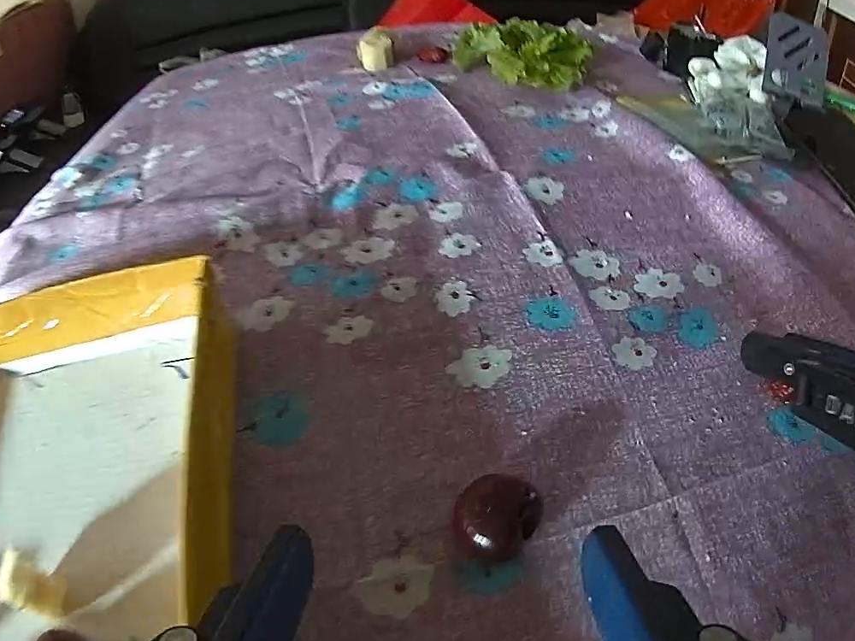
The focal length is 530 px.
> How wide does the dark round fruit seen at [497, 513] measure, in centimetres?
2.8 centimetres
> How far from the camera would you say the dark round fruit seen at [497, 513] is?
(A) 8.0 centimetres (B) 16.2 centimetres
B
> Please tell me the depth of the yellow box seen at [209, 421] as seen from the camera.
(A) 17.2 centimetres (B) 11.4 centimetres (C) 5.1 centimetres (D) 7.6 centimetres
A
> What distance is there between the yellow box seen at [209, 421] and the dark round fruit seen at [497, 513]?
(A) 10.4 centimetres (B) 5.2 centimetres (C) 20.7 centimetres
A
